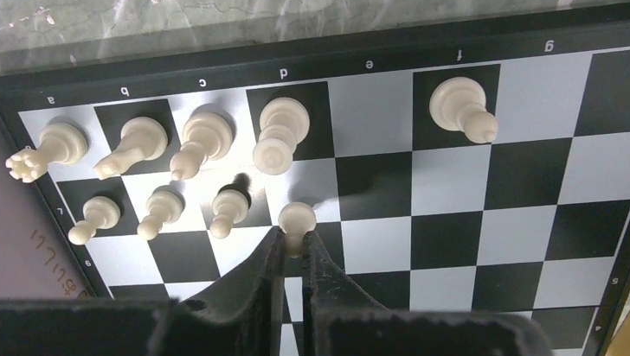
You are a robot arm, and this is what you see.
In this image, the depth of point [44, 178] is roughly 17 cm.
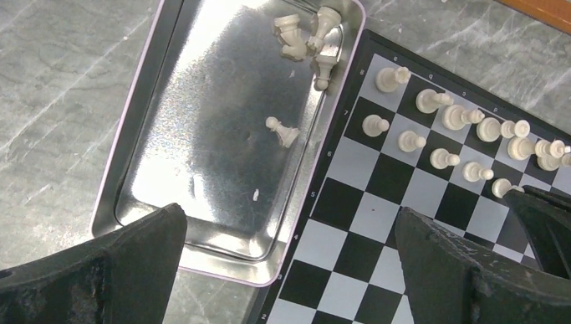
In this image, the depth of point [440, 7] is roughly 28 cm.
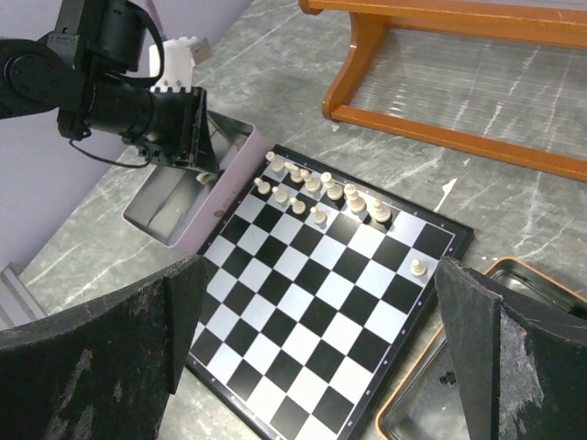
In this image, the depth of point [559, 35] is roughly 44 cm.
